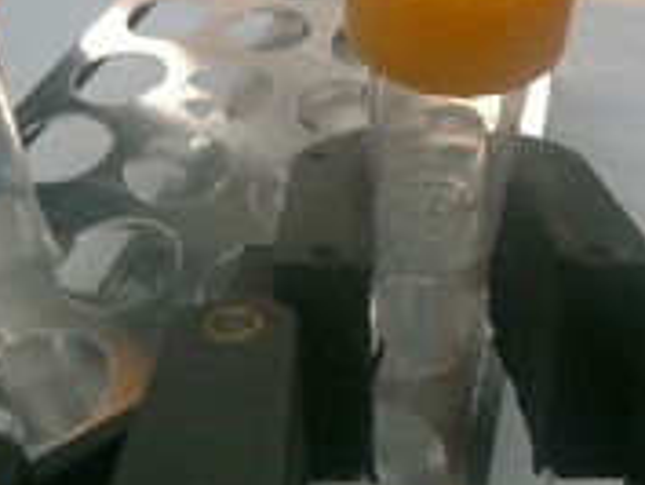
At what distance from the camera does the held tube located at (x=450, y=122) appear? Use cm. 6.6 centimetres, roughly.
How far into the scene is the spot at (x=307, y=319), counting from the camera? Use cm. Maybe 7.6 centimetres.
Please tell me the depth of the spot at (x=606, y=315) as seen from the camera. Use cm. Roughly 7.4 centimetres from the viewpoint.
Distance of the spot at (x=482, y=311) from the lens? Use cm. About 9.7 centimetres from the camera.
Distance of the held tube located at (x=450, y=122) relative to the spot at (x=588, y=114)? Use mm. ~222 millimetres
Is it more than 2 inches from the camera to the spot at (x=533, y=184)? Yes.
